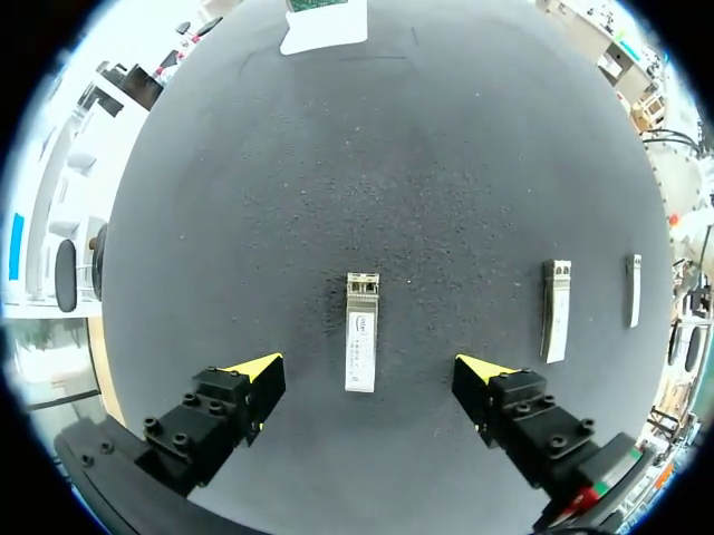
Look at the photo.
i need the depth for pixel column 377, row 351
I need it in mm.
104
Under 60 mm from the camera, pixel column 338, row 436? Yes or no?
No
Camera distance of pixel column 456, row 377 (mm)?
91
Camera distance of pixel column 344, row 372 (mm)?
104
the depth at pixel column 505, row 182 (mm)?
106
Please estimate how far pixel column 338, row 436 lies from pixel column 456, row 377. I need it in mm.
68
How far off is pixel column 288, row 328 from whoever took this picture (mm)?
108
